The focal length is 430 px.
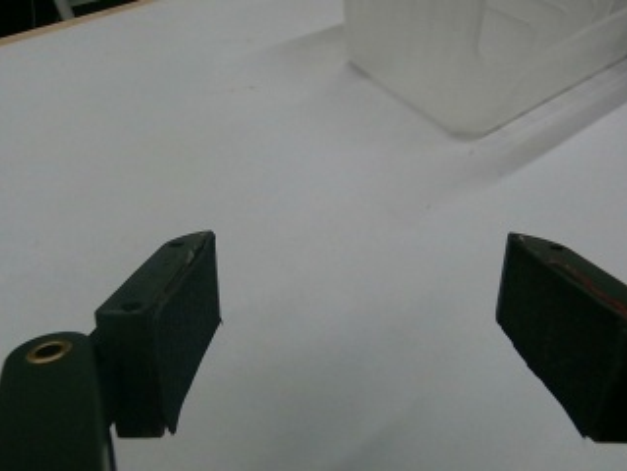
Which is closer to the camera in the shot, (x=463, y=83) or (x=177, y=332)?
(x=177, y=332)

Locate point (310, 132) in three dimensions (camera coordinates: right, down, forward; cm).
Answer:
(-0.2, -6.4, 26.6)

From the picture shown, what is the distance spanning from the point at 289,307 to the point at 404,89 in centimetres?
16.8

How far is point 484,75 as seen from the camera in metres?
0.218

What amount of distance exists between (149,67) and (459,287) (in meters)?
0.273

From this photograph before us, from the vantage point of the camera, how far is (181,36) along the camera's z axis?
35.0 cm

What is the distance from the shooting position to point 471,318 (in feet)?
0.600

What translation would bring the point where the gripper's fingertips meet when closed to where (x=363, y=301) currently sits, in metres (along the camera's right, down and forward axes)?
(0.012, 0.022, 0.076)

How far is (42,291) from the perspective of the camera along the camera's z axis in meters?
0.196

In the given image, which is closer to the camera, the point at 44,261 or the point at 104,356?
the point at 104,356

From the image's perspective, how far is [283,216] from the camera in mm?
222

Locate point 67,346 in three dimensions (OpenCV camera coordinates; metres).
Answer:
(-0.039, 0.018, 0.067)

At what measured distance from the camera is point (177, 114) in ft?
0.922

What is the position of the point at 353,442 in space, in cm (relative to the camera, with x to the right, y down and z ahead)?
(1.4, 7.5, 15.2)

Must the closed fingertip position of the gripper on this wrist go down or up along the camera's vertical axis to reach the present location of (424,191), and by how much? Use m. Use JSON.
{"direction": "up", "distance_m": 0.032}

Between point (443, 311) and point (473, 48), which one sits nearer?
point (443, 311)

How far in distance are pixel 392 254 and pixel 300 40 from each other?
0.221 m

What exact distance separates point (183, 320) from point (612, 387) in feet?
0.246

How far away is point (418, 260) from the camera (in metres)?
0.203

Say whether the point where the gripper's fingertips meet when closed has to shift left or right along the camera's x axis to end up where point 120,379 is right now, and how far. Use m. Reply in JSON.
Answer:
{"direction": "left", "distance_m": 0.042}

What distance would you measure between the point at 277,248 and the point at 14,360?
0.485 ft

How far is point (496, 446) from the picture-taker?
0.493 feet

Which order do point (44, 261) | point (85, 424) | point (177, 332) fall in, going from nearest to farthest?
point (85, 424)
point (177, 332)
point (44, 261)

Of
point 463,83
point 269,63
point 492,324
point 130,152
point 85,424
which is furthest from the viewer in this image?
point 269,63

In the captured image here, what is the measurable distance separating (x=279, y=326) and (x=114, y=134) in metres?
0.174

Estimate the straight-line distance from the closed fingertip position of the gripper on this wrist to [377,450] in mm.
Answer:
79

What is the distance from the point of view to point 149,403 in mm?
71
